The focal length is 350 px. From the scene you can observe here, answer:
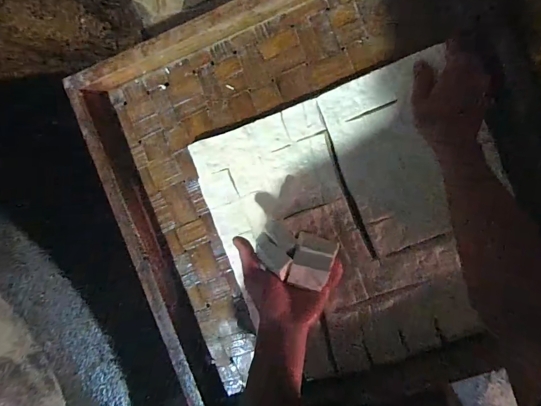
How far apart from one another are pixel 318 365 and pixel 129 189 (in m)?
0.399

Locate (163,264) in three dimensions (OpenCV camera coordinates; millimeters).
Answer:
(-167, 96, 556)

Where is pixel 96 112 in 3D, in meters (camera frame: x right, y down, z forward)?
(-0.266, -0.139, 0.543)

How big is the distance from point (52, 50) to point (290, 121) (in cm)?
81.1

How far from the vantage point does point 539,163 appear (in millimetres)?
459

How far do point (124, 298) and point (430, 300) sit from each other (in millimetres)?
530

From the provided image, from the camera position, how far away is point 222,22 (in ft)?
1.619

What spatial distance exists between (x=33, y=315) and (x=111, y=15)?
70.8 centimetres

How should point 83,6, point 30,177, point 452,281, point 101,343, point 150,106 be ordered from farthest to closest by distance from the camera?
point 30,177, point 83,6, point 101,343, point 150,106, point 452,281

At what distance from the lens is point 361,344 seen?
20.65 inches

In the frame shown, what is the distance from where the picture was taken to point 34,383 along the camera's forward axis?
0.896 meters

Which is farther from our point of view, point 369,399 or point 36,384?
point 36,384

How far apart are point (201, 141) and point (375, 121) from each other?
0.255m

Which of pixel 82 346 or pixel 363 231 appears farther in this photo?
pixel 82 346

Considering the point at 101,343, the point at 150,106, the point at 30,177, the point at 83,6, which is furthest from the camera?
the point at 30,177

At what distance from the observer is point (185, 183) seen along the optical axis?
556 millimetres

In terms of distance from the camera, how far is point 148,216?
0.564 meters

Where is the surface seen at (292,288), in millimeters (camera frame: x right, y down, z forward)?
(29, 109, 446)

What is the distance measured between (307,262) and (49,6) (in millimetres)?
819

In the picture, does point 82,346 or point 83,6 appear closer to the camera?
point 82,346

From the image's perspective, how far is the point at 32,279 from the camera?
0.662 meters

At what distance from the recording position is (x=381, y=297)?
0.507m

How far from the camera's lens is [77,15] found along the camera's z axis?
0.843 meters
